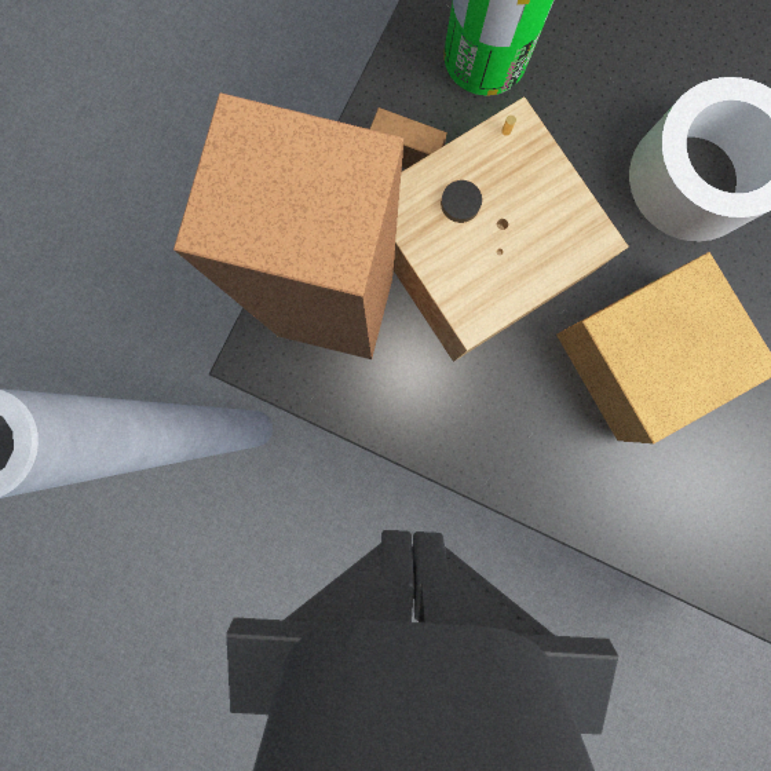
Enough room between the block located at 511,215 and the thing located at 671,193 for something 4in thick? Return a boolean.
False
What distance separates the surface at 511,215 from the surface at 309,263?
8in
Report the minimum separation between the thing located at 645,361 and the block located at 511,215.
1in
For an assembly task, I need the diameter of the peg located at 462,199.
1in
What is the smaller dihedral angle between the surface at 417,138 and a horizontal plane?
0°
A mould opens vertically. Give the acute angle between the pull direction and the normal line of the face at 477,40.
90°
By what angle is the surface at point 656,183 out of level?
90°
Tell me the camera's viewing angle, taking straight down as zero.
4°
